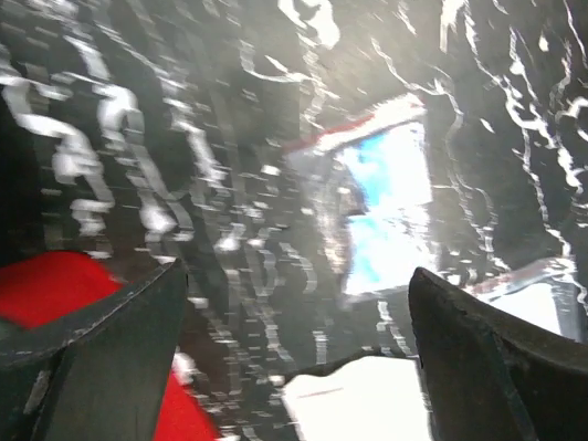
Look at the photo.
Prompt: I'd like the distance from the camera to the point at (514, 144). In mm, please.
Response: Approx. 282 millimetres.

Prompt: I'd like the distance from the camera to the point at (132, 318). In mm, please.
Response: Approx. 103 millimetres.

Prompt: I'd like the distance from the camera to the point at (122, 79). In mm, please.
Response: Approx. 260 millimetres.

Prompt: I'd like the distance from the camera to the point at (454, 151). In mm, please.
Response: Approx. 282 millimetres.

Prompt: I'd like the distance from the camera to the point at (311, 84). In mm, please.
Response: Approx. 266 millimetres.

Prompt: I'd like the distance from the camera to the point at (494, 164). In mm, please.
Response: Approx. 285 millimetres.

